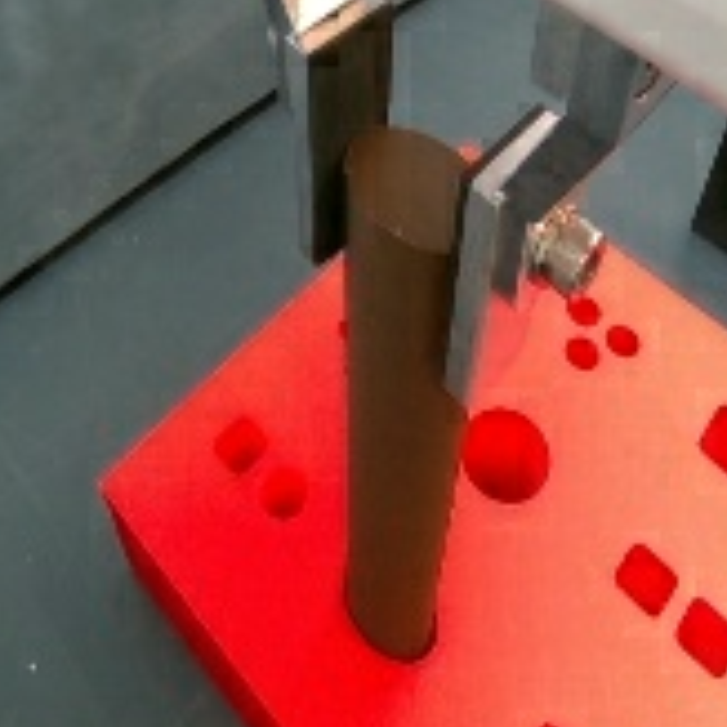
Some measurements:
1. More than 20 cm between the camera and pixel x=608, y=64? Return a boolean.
false
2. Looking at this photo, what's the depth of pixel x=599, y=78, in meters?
~0.100 m
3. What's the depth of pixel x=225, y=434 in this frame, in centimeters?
~28.1 cm
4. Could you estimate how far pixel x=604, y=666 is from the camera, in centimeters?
~23.1 cm
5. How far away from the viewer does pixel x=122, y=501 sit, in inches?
~10.3 in
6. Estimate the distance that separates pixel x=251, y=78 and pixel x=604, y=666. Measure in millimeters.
~359 mm
